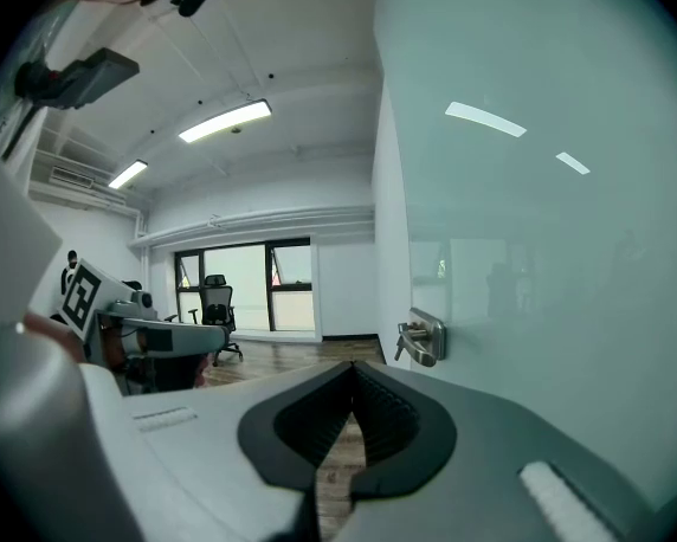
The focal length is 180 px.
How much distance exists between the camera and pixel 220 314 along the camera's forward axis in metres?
2.359

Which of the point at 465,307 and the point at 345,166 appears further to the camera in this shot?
the point at 345,166

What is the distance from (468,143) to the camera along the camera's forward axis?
182 mm

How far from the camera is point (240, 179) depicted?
2767 millimetres

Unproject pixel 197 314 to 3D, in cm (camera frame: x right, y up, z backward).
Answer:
(-300.2, -89.9, -324.3)

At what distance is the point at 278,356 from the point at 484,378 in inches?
100.59

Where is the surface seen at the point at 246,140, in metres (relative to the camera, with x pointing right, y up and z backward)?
(-1.446, 2.001, -2.266)

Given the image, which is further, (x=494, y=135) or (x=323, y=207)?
(x=323, y=207)

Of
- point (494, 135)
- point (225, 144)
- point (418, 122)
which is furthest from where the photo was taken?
point (225, 144)

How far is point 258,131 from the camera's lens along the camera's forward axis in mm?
2139

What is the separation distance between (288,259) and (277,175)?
4.677 feet

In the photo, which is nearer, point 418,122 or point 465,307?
point 465,307

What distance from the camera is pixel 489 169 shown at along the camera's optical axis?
6.07 inches

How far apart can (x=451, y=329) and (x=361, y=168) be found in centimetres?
288.7

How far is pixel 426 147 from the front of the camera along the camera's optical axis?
0.319m

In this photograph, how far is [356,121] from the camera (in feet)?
6.808

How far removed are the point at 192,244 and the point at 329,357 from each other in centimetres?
337.0

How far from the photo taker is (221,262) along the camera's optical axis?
10.493ft

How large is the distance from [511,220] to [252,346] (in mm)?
3187

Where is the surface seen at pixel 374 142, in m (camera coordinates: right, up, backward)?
(0.559, 2.117, -2.532)

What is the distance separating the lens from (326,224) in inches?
107.43

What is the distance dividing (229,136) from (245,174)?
72.3 centimetres

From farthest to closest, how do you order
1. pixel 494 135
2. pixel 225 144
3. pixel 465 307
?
1. pixel 225 144
2. pixel 465 307
3. pixel 494 135
